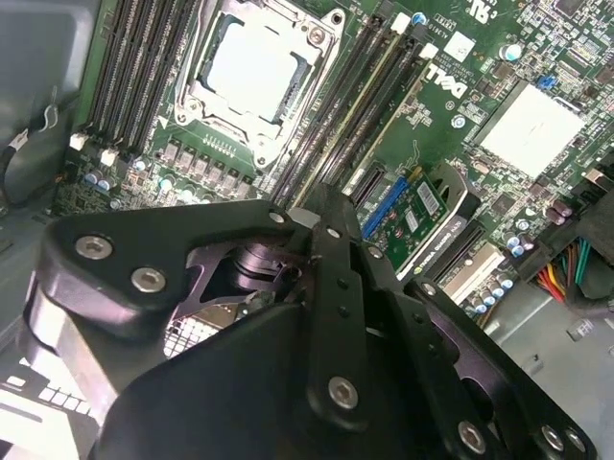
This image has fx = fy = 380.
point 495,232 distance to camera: 26 centimeters
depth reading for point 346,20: 21 centimeters
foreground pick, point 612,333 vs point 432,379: Point 432,379
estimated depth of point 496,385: 10 centimeters
